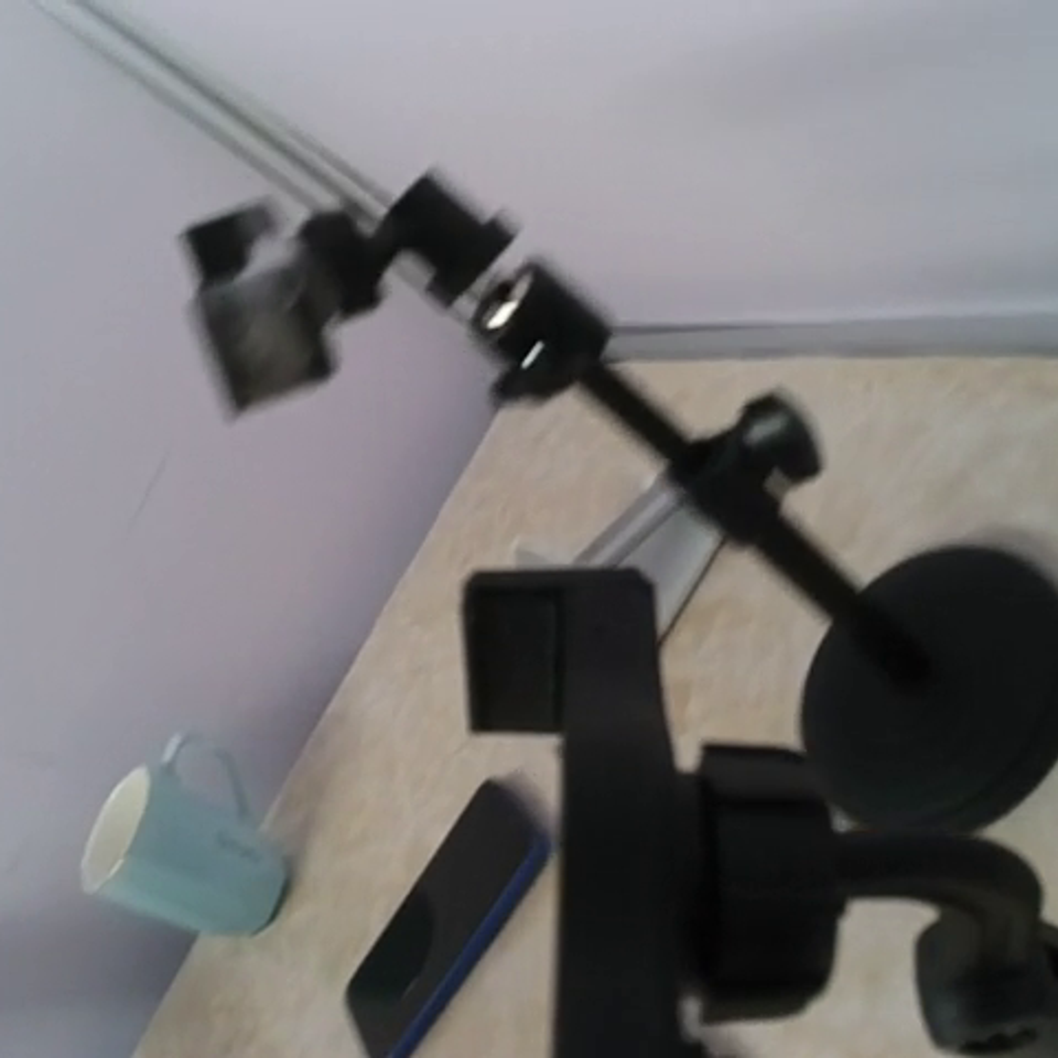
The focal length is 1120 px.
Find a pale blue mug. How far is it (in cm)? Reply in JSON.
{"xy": [188, 860], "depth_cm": 63.9}
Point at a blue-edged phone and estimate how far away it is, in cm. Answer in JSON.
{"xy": [497, 847], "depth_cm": 52.9}
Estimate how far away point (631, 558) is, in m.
0.577
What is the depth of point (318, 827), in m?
0.696
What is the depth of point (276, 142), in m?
0.743
